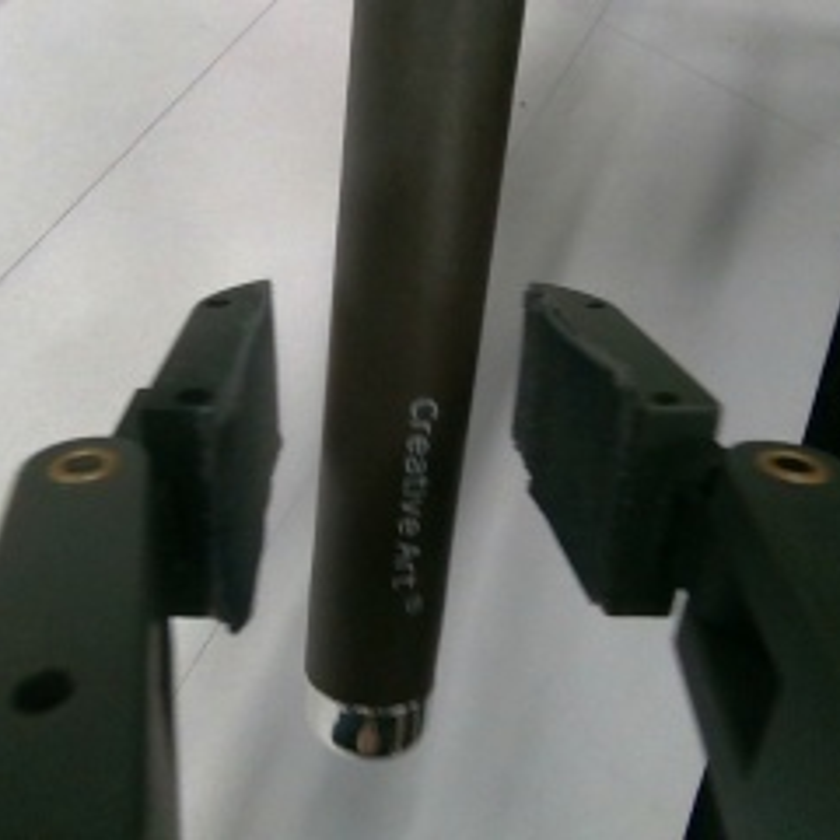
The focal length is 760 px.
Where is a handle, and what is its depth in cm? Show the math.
Position in the image: (418, 264)
Endpoints: (330, 365), (473, 382)
Apparent size = √((473 − 330)² + (382 − 365)²) = 144 px
Real size ≈ 1.7 cm
Depth = focal length × real size / apparent size = 760 × 1.7 / 144 = 9.0 cm
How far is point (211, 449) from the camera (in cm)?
8.3
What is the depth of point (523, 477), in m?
0.19
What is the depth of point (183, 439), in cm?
8.3
